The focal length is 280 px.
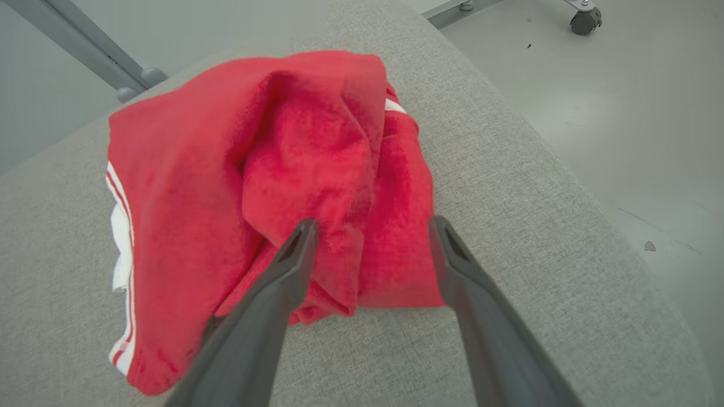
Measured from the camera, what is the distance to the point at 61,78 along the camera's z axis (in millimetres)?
480

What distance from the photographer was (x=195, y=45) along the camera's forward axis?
53.8 centimetres

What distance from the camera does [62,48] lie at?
0.445 m

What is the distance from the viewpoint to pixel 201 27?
0.515m

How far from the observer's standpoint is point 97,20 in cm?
44.6

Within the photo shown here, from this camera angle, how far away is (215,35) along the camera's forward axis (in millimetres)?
533

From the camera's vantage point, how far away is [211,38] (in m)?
0.536

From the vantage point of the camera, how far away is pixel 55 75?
0.472 metres

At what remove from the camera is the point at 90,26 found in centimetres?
44.2
